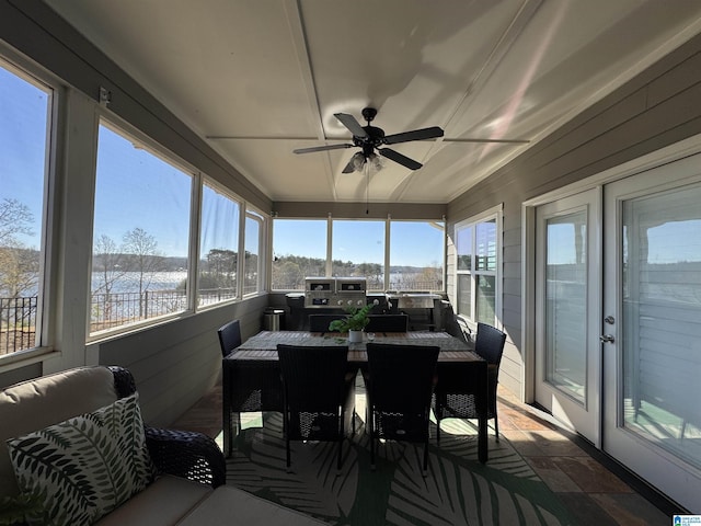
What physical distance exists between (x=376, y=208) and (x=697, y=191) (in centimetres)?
412

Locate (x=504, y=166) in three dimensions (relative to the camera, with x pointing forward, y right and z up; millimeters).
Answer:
(3551, 1799, 1133)

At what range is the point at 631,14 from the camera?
58.7 inches

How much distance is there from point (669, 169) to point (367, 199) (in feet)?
13.0

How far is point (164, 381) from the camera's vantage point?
243cm

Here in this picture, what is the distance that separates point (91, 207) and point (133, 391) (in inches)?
42.8

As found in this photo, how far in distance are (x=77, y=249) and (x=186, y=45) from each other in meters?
1.31

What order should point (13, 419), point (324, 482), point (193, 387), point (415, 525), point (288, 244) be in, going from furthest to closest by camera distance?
point (288, 244)
point (193, 387)
point (324, 482)
point (415, 525)
point (13, 419)

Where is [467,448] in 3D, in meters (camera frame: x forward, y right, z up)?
(2.30, 0.88, -1.41)

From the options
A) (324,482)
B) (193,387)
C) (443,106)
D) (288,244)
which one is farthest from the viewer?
(288,244)

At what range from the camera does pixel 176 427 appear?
8.27 feet

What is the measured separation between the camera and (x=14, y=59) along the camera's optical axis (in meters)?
1.34

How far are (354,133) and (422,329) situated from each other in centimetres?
357

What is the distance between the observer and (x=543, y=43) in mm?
1676

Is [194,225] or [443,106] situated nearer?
[443,106]

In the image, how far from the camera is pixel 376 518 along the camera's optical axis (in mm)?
1643

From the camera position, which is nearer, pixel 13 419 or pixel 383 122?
pixel 13 419

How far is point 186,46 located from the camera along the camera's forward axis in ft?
5.82

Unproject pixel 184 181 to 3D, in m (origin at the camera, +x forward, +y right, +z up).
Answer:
(2.79, -1.52, 0.75)

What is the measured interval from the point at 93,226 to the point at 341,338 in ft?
6.43

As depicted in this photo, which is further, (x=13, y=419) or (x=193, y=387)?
(x=193, y=387)

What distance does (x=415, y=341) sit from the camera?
2693 millimetres

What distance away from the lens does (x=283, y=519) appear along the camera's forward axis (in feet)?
3.62
